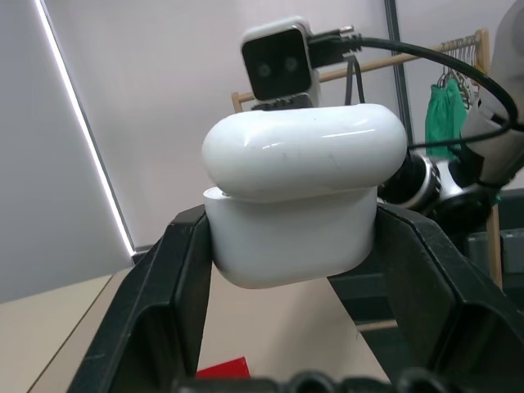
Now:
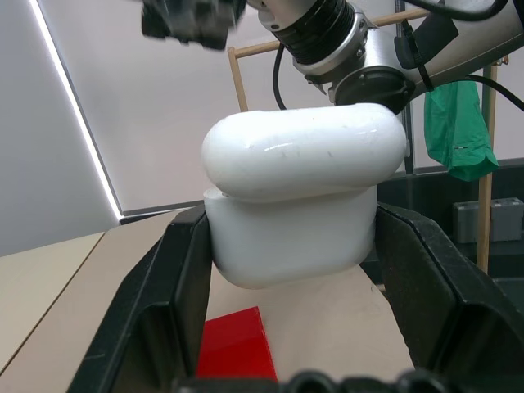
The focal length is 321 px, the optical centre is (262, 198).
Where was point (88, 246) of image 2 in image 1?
[97, 286]
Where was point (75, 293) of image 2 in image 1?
[81, 336]
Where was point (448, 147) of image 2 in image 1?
hidden
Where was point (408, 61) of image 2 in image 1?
hidden
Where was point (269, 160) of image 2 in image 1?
moved
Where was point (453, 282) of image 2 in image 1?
on the gripper
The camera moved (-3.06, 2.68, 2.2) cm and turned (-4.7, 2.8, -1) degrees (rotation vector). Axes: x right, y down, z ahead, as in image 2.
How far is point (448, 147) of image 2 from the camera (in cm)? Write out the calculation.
Match in image 1: hidden, so can't triangulate
Estimated depth: about 83.1 cm
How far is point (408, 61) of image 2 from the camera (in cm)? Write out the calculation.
Match in image 1: hidden, so can't triangulate
Estimated depth: about 27.1 cm
